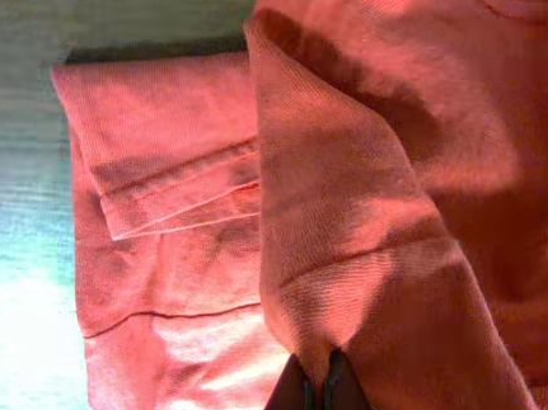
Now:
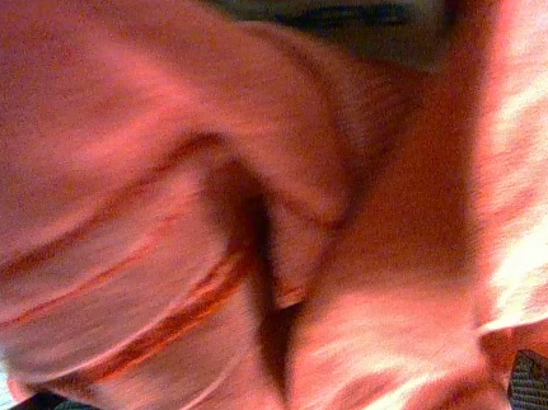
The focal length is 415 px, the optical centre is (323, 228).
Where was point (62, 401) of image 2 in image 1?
on the gripper
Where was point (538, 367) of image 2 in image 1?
on the gripper
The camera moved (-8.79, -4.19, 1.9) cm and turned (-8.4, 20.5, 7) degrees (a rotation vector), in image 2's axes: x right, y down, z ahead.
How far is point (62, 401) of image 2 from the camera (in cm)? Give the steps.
In image 1: it moves with the camera, so can't triangulate
Estimated depth: about 7.2 cm
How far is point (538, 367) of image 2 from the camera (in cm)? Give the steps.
In image 1: it moves with the camera, so can't triangulate
Estimated depth: about 8.4 cm
